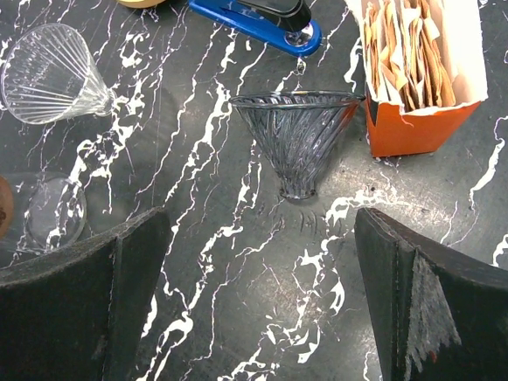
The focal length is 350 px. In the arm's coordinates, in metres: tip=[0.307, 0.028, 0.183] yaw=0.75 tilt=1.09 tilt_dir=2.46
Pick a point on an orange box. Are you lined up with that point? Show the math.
Orange box: pixel (399, 132)
Spot straight below the gripper: (315, 227)
Gap right in the picture ≈ 0.068 m
Gap up in the picture ≈ 0.057 m
Picture right, in the arm's axes = (cos(yaw), sin(yaw)) = (cos(0.75), sin(0.75)) = (0.732, 0.682)
Picture up, in the arm's axes = (-sin(yaw), cos(yaw)) = (-0.682, 0.732)
Move = gap right × picture right + gap up × picture up = 0.068 × (0.732, 0.682) + 0.057 × (-0.682, 0.732) = (0.011, 0.088) m
Target = tip + move = (0.307, 0.028) + (0.011, 0.088) = (0.318, 0.116) m
Length of the move = √(0.011² + 0.088²) = 0.089 m
Lined up (within 0.02 m)? 0.089 ≥ 0.02, so no
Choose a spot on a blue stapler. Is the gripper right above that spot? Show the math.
Blue stapler: pixel (267, 10)
Spot straight below the gripper: (315, 227)
Gap right in the picture ≈ -0.028 m
Gap up in the picture ≈ 0.179 m
Picture right, in the arm's axes = (cos(yaw), sin(yaw)) = (cos(0.75), sin(0.75)) = (0.732, 0.682)
Picture up, in the arm's axes = (-sin(yaw), cos(yaw)) = (-0.682, 0.732)
Move = gap right × picture right + gap up × picture up = -0.028 × (0.732, 0.682) + 0.179 × (-0.682, 0.732) = (-0.143, 0.112) m
Target = tip + move = (0.307, 0.028) + (-0.143, 0.112) = (0.164, 0.140) m
Length of the move = √((-0.143)² + 0.112²) = 0.182 m
Lined up (within 0.02 m)? 0.182 ≥ 0.02, so no
